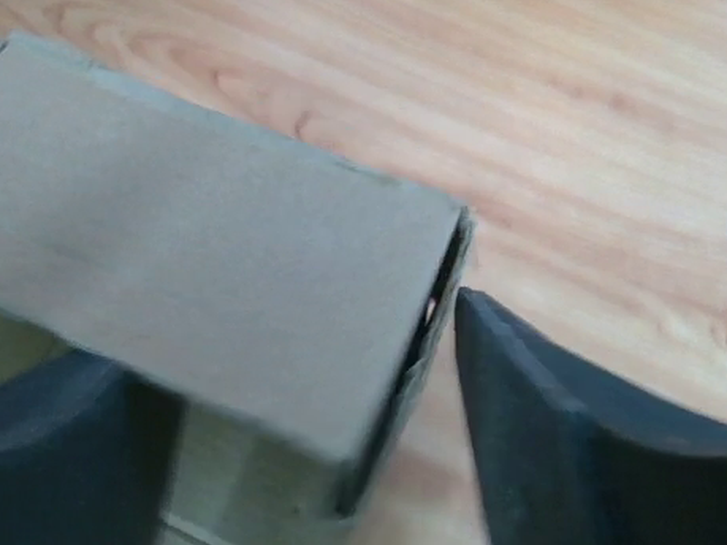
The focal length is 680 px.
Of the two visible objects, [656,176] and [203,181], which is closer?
[203,181]

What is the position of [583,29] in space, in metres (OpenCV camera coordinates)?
(0.098, -0.109, 0.301)

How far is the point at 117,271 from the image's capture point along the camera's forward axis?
0.113 metres

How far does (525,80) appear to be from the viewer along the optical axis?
0.284m

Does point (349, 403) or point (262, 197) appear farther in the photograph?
point (262, 197)

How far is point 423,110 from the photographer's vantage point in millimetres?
271

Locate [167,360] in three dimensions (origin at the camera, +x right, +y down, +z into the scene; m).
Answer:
(-0.031, 0.014, 0.105)

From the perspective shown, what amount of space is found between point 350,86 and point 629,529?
228mm

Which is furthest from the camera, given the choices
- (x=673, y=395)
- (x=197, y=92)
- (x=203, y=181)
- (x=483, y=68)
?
(x=483, y=68)

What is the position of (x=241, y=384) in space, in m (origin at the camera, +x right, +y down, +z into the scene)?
(-0.019, 0.017, 0.105)

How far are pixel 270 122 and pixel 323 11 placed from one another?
63 mm

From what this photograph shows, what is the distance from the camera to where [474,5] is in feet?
0.978

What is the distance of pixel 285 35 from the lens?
276 mm

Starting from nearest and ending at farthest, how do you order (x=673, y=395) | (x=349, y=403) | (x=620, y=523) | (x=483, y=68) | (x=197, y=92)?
(x=620, y=523) → (x=349, y=403) → (x=673, y=395) → (x=197, y=92) → (x=483, y=68)

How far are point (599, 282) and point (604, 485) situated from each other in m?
0.188

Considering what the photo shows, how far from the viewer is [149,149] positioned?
13.1cm

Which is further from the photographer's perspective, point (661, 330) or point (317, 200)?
point (661, 330)

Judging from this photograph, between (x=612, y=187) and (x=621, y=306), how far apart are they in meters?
0.050

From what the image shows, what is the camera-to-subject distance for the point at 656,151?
0.915ft

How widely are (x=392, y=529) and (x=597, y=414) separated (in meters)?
0.138

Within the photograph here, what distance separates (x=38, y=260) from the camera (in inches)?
4.42

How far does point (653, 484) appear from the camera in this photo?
0.063 m

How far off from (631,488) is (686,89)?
27.3 cm
